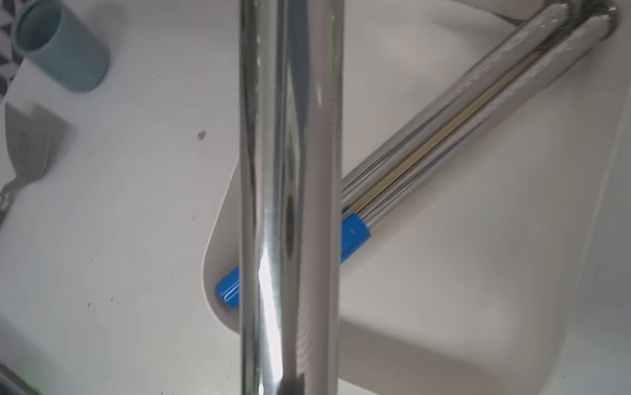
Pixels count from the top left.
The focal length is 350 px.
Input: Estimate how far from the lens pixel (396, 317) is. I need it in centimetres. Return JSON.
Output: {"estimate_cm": 31.6}
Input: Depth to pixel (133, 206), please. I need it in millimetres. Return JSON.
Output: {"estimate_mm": 382}
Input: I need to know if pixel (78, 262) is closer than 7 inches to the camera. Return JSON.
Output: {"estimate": false}
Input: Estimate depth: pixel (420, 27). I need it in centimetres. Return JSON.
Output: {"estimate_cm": 39.9}
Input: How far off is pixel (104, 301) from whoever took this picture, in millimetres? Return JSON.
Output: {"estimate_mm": 352}
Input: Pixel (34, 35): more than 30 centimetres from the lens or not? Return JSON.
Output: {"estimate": true}
